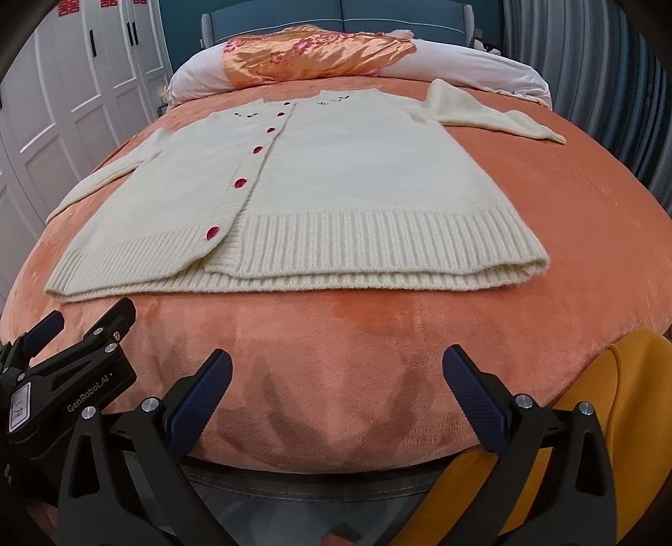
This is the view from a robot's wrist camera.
The point at [551, 355] has a depth from the camera of 10.4 centimeters.
The point at [502, 394] has a depth from the camera of 6.5 centimeters.
The point at [324, 379] has a depth from the camera of 11.0 centimeters.
The point at [432, 89] has a depth from the camera of 34.9 centimeters.
